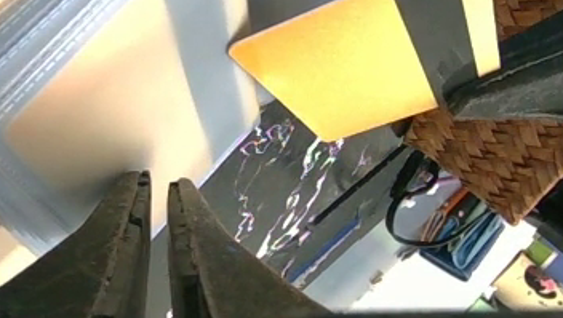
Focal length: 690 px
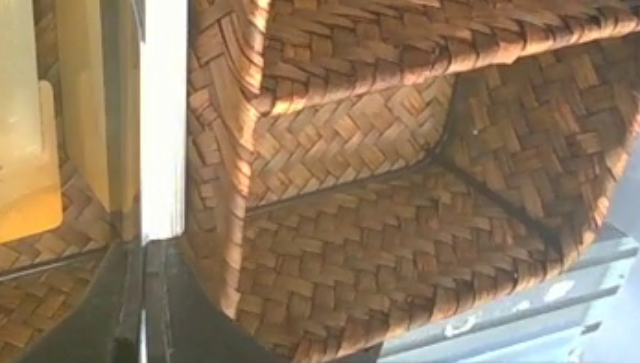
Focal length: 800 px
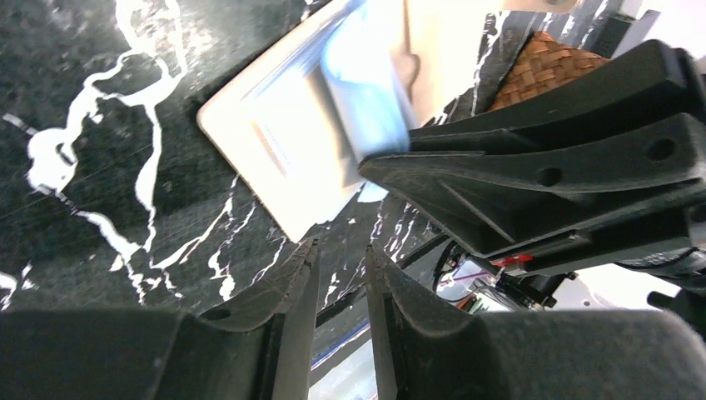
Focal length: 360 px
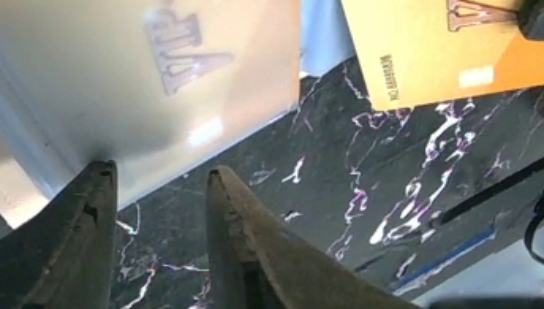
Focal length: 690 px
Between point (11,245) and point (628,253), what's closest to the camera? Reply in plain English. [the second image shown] Comparing how far point (11,245) and point (628,253) are from the camera, the nearer is point (11,245).
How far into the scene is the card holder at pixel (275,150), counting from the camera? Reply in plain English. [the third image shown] The card holder at pixel (275,150) lies at roughly 160 mm from the camera.
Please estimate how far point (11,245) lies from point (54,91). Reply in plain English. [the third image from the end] Measured in 3D, the distance from point (11,245) to point (54,91) is 57 mm.
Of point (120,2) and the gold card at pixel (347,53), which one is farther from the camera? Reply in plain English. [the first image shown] For the gold card at pixel (347,53) versus point (120,2), the deeper object is the gold card at pixel (347,53).
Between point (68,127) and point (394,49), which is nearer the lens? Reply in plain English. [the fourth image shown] Between point (394,49) and point (68,127), the one that comes first in depth is point (68,127).
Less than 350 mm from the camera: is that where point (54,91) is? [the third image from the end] yes
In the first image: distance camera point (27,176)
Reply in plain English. The distance between the lens and point (27,176) is 117 mm.
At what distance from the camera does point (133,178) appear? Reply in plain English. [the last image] The depth of point (133,178) is 154 mm.
